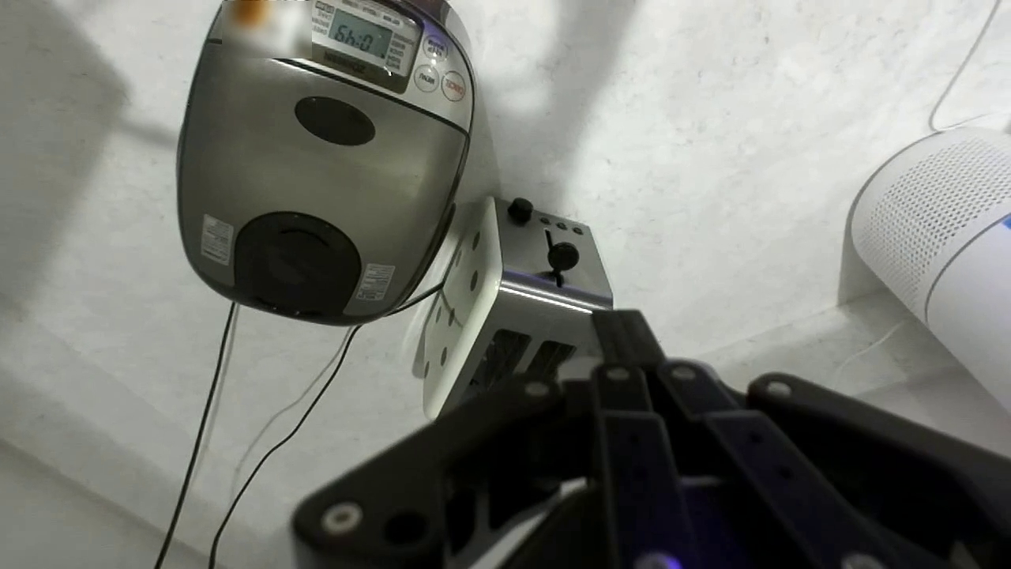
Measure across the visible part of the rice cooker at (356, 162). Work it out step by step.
True size ≈ 22.9 cm
Edges: (177, 162), (464, 162)
Size in pixels = 464 - 177 = 287 px
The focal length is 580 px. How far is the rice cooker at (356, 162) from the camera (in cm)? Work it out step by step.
Distance from the camera = focal length × true size / size in pixels = 580 × 22.9 / 287 = 46.3 cm
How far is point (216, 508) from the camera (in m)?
0.961
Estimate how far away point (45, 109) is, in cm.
60.8
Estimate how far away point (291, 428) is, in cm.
94.3
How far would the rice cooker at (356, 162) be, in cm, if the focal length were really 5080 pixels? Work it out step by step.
Distance from the camera = focal length × true size / size in pixels = 5080 × 22.9 / 287 = 405.3 cm
